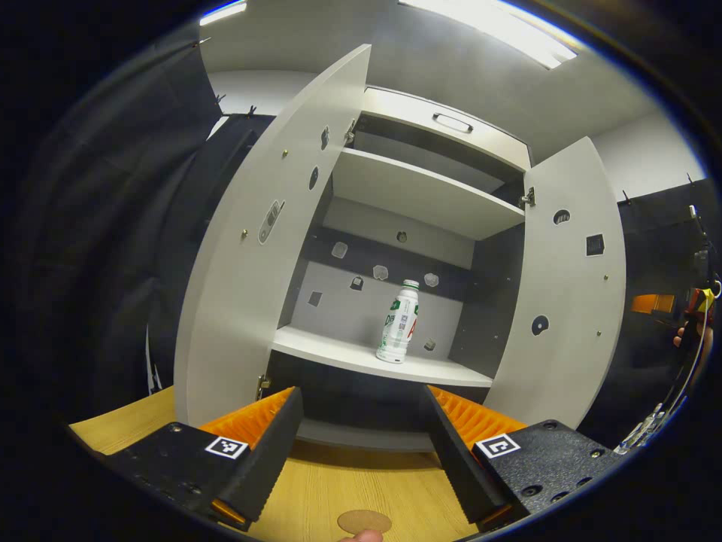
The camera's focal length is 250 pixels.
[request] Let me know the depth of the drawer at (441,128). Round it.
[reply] It's about 50 cm away.
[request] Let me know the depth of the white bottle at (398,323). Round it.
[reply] It's about 50 cm away.
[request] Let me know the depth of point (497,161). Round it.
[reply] It's about 53 cm away.
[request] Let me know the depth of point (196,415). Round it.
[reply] It's about 14 cm away.
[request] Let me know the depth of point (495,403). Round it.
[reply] It's about 38 cm away.
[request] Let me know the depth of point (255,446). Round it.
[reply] It's about 7 cm away.
